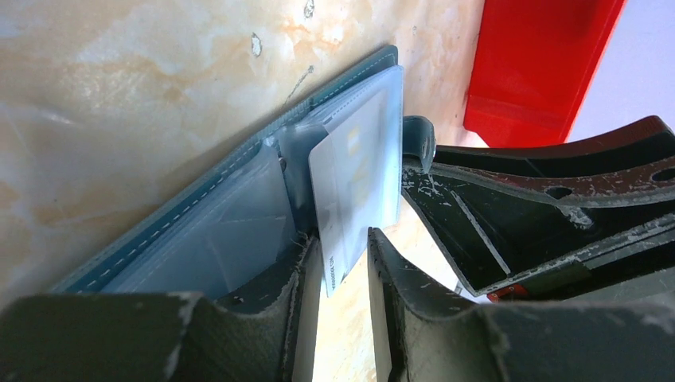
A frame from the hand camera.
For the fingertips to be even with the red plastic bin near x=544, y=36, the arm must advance six inches.
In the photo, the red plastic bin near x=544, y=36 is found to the right of the gripper.
